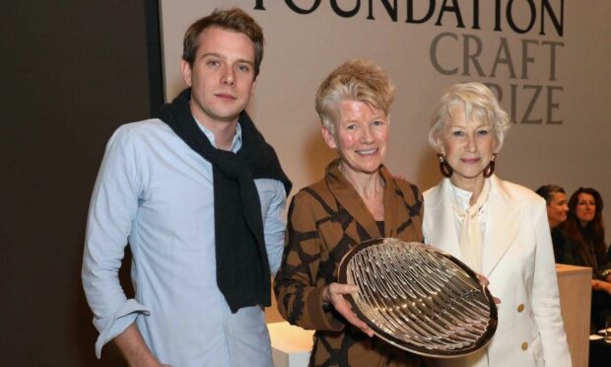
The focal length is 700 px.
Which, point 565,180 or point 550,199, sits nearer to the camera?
point 550,199

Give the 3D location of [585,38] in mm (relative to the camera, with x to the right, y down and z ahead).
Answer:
(2257, -1162, 5664)

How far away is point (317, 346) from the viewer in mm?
1769

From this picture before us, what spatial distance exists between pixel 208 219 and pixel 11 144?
179cm

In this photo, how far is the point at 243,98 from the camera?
175 centimetres

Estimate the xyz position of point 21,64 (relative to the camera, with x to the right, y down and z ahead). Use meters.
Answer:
(-1.27, -0.53, 3.14)

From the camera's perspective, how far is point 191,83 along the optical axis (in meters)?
1.81

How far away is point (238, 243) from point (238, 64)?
1.47 feet

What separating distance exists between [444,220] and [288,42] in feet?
8.27

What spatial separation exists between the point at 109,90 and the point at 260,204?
69.9 inches

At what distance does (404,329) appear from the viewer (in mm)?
1510

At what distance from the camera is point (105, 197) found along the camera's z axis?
5.37 feet

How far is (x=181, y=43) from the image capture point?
3818 mm

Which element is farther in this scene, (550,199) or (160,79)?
(550,199)

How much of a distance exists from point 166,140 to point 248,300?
441mm

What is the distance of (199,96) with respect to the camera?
5.77 feet

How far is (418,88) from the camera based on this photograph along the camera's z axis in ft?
15.7

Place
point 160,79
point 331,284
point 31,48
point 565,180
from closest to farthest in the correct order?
1. point 331,284
2. point 31,48
3. point 160,79
4. point 565,180

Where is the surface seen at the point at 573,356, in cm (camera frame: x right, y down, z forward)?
(121, 78, 318)

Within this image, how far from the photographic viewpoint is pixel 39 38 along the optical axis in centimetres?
318

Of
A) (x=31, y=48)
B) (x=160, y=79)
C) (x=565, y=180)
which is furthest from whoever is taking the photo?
(x=565, y=180)

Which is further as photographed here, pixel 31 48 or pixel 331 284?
pixel 31 48

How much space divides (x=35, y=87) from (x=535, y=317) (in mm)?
2352
